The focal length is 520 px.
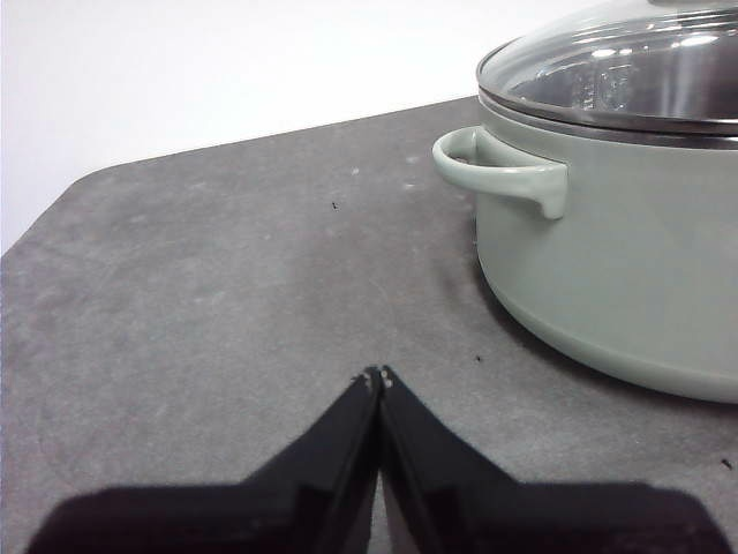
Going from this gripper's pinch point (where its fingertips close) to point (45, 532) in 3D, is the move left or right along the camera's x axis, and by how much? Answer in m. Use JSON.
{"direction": "left", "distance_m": 0.033}

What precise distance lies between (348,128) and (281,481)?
0.691 meters

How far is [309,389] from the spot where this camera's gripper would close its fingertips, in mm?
178

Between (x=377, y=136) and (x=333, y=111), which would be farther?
(x=333, y=111)

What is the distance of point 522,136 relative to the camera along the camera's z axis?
0.761 ft

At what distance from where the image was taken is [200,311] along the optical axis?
0.391m

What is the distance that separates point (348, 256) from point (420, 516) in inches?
13.87

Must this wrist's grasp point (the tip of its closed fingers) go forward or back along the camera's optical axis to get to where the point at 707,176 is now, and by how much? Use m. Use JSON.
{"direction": "forward", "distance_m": 0.048}

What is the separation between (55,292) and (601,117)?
44.8cm

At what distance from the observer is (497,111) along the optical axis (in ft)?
0.812

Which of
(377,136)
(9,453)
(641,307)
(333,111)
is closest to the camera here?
(641,307)

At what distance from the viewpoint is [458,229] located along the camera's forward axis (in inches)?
17.04

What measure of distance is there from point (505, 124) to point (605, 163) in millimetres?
57

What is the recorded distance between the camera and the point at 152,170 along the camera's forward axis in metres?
0.708

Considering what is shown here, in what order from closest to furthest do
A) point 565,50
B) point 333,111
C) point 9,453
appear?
point 9,453 < point 565,50 < point 333,111

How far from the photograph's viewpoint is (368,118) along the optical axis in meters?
0.750

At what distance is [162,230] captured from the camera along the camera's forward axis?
53.1 centimetres

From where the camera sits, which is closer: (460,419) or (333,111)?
(460,419)

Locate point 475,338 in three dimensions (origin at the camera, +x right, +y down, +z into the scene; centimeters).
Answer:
(5.9, 3.7, 31.6)

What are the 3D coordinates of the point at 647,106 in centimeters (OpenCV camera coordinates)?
(17.6, -11.1, 34.3)

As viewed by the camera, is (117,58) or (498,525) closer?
(498,525)

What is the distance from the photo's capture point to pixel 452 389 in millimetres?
285

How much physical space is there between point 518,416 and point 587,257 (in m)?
0.089

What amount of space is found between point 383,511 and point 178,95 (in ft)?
2.153

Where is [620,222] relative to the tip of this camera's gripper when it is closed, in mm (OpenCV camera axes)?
(96, -49, 74)

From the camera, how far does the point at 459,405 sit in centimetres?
27.5

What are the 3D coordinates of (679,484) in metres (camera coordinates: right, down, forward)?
(0.126, 0.086, 0.219)
